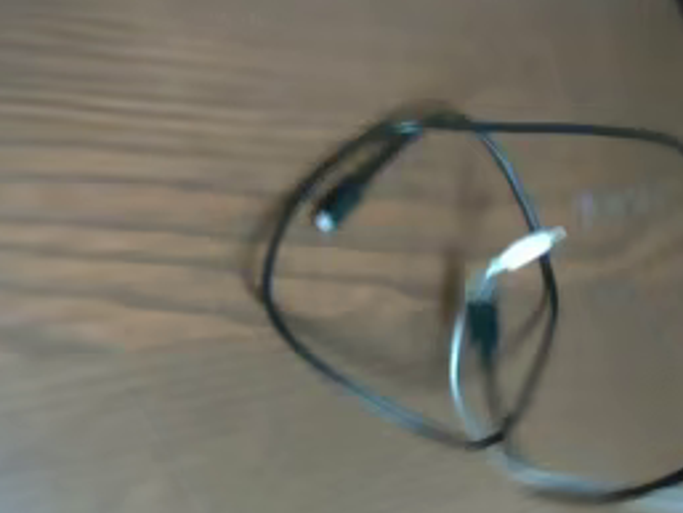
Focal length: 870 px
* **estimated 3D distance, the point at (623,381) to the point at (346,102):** 234 millimeters.
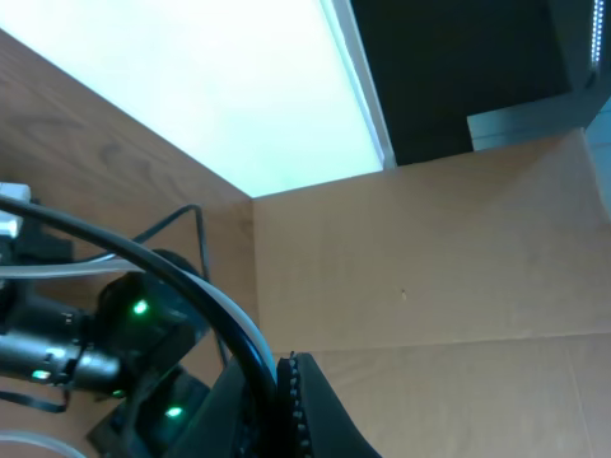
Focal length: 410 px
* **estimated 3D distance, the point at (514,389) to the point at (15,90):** 973 millimeters.
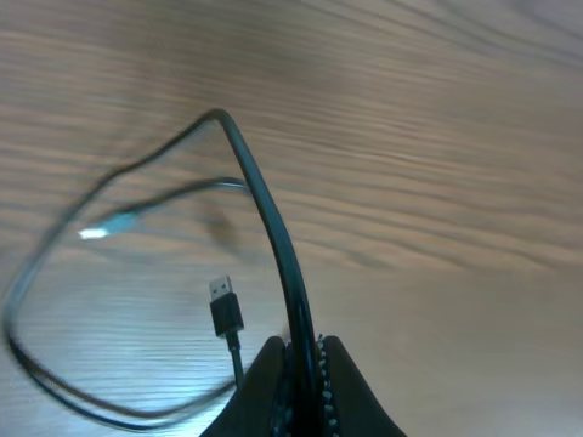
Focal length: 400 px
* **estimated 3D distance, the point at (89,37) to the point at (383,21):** 219 millimeters.
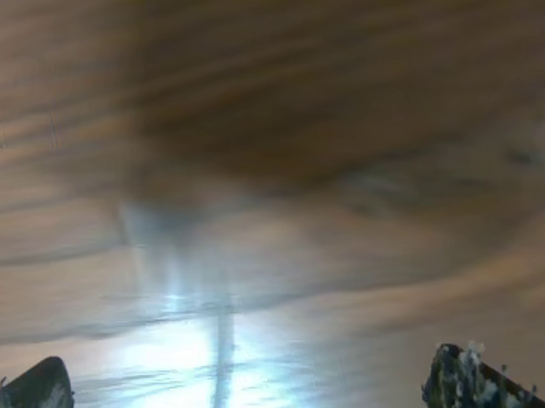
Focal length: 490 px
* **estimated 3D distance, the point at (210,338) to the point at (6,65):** 98 millimeters.
